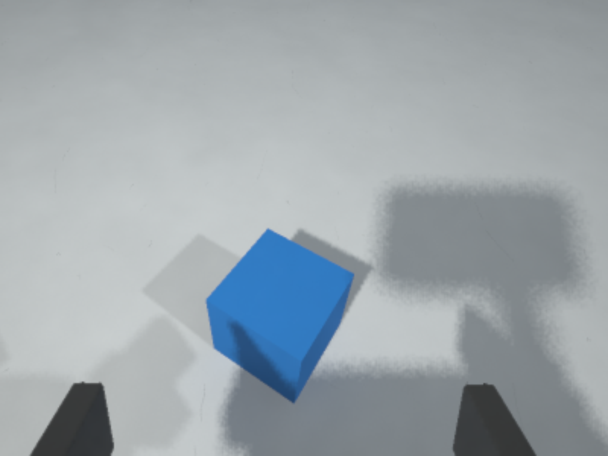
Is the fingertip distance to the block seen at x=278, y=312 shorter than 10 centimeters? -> yes
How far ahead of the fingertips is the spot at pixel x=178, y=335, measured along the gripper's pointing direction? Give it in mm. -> I'd say 85 millimeters.
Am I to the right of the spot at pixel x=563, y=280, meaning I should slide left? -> no
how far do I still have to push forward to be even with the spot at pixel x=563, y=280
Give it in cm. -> Still 11.8 centimeters.
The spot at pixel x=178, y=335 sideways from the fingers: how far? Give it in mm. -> About 45 millimeters to the left.
